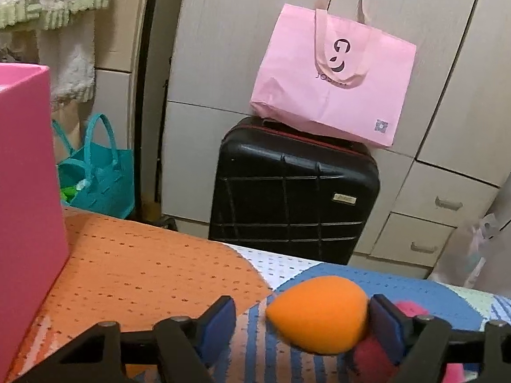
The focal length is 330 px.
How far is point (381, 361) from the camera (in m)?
0.13
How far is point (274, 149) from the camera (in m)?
0.66
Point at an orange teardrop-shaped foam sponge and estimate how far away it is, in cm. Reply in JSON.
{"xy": [321, 315], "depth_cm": 13.6}
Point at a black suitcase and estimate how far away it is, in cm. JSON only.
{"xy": [291, 192], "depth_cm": 68.5}
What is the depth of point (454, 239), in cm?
103.4
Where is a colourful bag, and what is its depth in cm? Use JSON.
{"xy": [344, 89], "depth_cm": 65.1}
